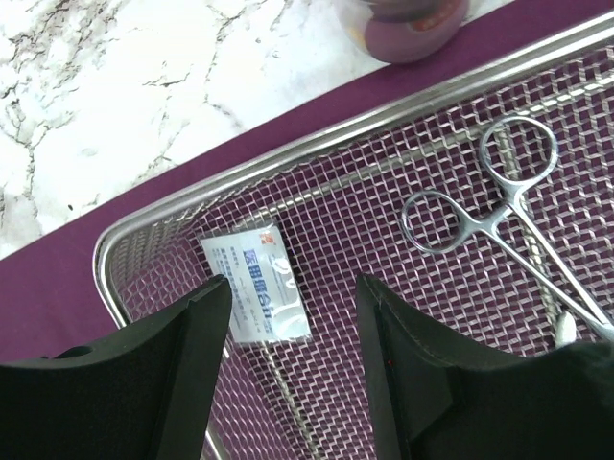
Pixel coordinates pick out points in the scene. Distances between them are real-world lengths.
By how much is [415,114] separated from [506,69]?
0.03m

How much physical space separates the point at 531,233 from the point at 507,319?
0.04 metres

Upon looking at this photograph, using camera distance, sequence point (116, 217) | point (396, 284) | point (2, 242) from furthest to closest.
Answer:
1. point (2, 242)
2. point (116, 217)
3. point (396, 284)

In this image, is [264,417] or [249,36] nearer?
[249,36]

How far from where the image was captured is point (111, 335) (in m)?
0.09

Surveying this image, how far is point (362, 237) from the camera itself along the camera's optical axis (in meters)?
0.19

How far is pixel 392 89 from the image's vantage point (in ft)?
0.54

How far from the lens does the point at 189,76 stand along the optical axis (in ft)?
0.61

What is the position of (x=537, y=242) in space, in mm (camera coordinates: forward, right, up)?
(167, 102, -3)

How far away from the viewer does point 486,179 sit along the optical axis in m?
0.17

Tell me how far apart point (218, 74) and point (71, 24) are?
86 millimetres

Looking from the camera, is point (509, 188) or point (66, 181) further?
point (66, 181)

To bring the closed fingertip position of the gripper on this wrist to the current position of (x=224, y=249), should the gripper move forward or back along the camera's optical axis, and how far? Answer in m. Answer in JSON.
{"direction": "forward", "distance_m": 0.051}

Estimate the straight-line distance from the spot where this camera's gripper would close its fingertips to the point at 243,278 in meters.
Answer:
0.06

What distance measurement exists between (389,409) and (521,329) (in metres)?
0.12

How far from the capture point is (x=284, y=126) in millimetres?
181

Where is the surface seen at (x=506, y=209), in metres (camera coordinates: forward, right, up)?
(0.163, 0.085, 0.011)

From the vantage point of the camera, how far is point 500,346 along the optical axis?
0.608ft

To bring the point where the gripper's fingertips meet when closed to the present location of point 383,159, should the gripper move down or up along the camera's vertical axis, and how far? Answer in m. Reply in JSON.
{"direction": "up", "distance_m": 0.054}

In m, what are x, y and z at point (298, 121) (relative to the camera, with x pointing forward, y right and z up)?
(0.178, -0.006, 0.054)

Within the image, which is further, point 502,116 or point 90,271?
point 90,271

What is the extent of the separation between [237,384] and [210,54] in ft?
0.60

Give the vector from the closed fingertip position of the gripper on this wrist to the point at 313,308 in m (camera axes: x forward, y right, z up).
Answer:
(0.055, 0.009, -0.021)

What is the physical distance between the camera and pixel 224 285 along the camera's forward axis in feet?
0.43

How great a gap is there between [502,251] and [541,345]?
0.172ft

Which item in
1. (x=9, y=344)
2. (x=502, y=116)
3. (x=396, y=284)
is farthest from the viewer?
(x=9, y=344)

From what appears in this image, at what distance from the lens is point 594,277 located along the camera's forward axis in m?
0.17
